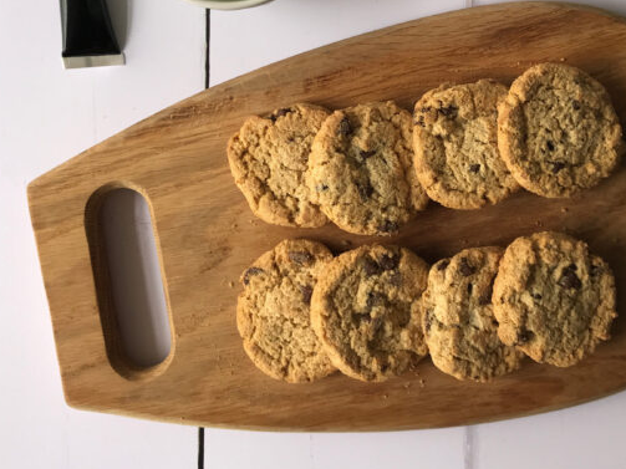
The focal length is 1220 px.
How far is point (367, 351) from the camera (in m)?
0.550
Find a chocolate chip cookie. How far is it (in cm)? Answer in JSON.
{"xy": [371, 311], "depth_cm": 55.0}
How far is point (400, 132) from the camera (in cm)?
55.5
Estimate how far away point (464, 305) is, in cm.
54.6
